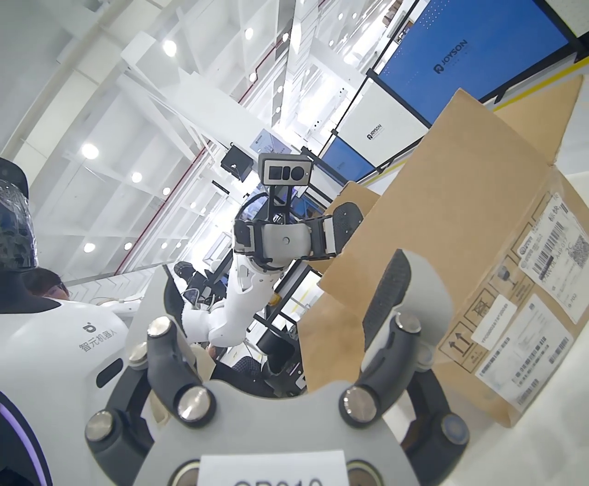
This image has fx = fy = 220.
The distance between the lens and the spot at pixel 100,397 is 32 cm.
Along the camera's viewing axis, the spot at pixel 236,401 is 6 cm out.
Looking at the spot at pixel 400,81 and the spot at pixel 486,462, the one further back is the spot at pixel 400,81.
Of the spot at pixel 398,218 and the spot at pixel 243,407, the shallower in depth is the spot at pixel 243,407.
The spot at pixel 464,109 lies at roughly 19 cm from the camera.
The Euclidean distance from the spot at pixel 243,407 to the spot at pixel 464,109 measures 28 cm.
